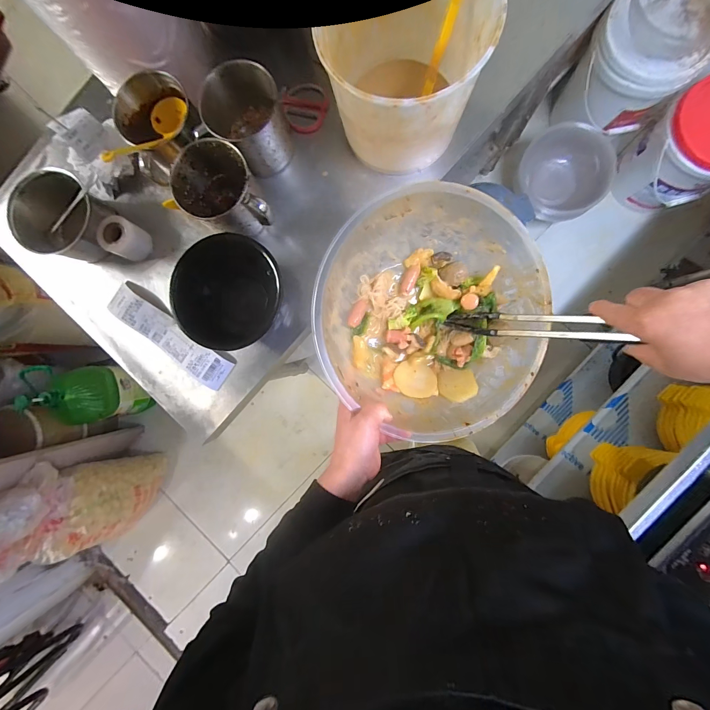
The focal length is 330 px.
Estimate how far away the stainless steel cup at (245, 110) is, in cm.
50.6
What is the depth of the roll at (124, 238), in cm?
55.2
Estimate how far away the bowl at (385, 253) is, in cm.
41.8
